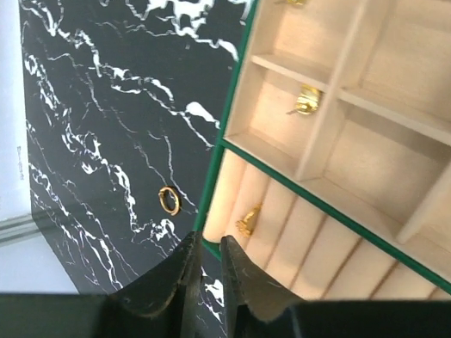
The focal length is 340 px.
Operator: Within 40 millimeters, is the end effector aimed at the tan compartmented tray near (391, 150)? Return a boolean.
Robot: false
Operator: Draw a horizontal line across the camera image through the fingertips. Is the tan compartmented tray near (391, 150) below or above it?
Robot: above
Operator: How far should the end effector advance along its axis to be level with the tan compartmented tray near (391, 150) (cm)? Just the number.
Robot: 2
